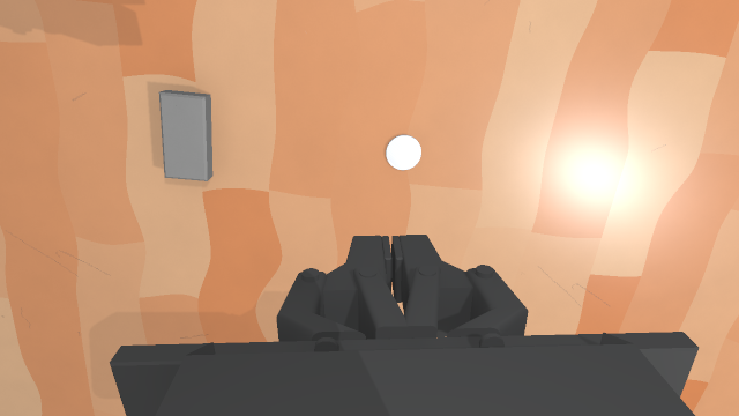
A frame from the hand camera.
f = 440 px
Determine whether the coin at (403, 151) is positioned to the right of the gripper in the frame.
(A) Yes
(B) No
(A) Yes
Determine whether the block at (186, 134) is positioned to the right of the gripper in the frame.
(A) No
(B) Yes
(A) No
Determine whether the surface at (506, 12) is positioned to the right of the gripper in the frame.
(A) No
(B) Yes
(B) Yes
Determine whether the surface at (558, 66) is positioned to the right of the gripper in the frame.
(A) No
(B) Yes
(B) Yes
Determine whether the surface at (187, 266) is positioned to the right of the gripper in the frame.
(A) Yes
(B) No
(B) No
